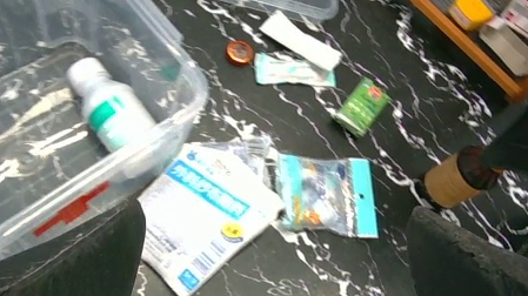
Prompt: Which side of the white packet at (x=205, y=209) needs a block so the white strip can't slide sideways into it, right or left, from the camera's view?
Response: right

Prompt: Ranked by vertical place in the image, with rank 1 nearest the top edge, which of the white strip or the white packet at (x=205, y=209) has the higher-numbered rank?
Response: the white packet

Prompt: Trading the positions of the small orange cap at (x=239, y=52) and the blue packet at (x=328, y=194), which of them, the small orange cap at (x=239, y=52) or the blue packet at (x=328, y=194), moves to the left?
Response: the blue packet

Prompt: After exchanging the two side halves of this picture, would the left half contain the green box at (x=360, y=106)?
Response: yes

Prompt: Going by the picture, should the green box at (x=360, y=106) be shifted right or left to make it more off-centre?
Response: right

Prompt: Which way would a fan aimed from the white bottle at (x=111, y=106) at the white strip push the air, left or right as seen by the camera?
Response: right

